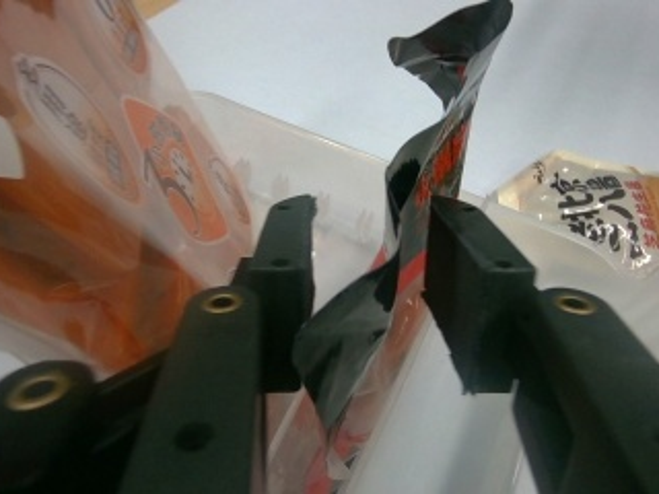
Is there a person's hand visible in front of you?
No, there is no hand in view.

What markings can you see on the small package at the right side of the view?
It has black and red Japanese-style characters printed on a pale wrapper.

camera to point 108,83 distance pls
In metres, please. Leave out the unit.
0.121

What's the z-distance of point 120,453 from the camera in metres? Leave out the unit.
0.061

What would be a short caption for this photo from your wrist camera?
Gripper around a shiny wrapper

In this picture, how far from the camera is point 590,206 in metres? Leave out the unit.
0.234

